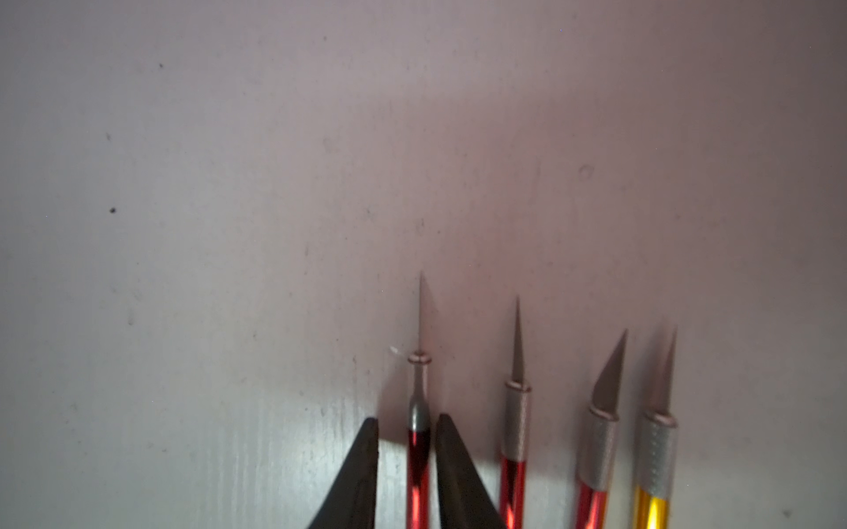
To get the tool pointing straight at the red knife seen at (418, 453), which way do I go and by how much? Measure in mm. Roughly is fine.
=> right by 3mm, then down by 8mm
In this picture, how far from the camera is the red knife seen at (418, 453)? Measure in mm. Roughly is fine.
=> ~97mm
